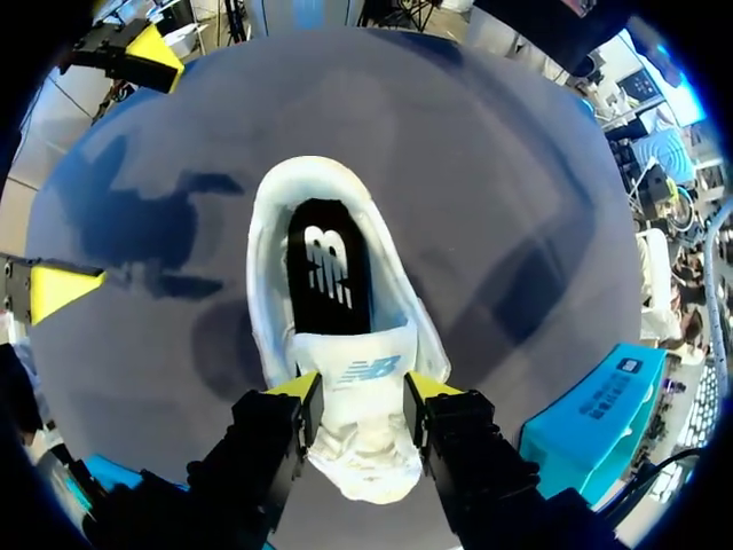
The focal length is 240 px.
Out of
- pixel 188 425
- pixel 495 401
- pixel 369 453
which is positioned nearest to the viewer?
pixel 369 453

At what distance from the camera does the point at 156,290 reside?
18.2 centimetres

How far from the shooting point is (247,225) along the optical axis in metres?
0.200

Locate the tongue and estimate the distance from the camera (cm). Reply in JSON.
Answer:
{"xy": [363, 435], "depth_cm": 14.2}

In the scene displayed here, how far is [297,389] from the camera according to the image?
95 mm

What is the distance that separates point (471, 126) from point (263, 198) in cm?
27.6

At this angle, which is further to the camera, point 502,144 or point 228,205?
point 502,144

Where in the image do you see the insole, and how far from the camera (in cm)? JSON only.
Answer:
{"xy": [326, 269], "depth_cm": 16.8}

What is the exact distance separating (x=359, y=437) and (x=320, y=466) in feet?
0.184

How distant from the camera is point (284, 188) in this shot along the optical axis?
0.341 feet

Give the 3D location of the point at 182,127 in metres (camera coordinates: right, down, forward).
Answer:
(-0.222, -0.187, 0.187)

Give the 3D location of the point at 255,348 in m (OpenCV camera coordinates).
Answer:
(-0.098, 0.062, 0.198)

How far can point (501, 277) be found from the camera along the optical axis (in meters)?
0.235

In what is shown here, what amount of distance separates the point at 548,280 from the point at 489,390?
0.158 metres

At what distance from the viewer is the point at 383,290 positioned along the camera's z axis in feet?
0.480

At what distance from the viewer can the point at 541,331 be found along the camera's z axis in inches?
9.60

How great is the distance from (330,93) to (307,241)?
19.4 centimetres

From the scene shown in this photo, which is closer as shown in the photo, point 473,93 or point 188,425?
point 188,425

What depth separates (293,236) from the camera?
16.1 cm
